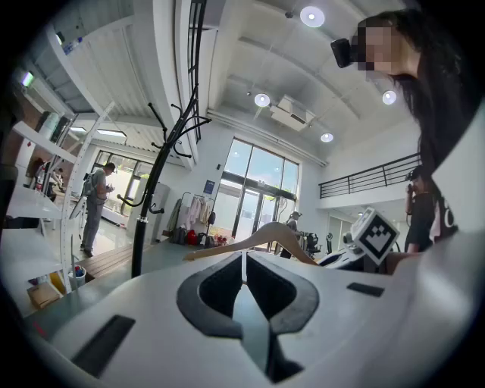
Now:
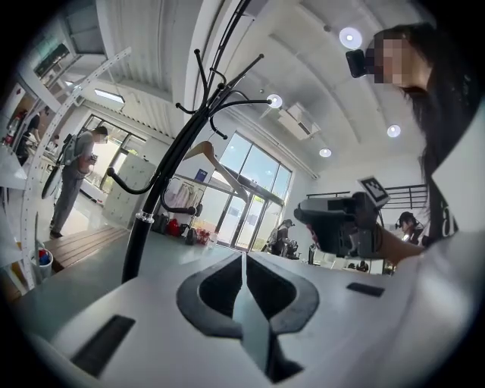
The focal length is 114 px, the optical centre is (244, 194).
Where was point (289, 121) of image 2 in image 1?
[282, 115]
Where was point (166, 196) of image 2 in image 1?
[181, 210]
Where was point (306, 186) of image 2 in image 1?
[316, 175]
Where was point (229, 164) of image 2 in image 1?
[234, 170]
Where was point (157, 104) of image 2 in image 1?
[155, 131]
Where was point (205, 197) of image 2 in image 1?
[217, 205]
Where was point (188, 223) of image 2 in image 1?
[205, 232]
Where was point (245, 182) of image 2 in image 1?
[252, 184]
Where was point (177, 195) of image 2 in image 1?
[191, 207]
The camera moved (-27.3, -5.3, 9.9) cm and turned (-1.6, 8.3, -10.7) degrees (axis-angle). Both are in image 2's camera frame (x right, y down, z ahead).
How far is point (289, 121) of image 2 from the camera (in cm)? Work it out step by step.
Same point in image 1: (282, 115)
Lens distortion: too large to triangulate
Estimated depth ≈ 386.2 cm
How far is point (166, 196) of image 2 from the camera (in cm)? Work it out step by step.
Same point in image 1: (181, 210)
Lens distortion: too large to triangulate
Estimated depth ≈ 295.9 cm
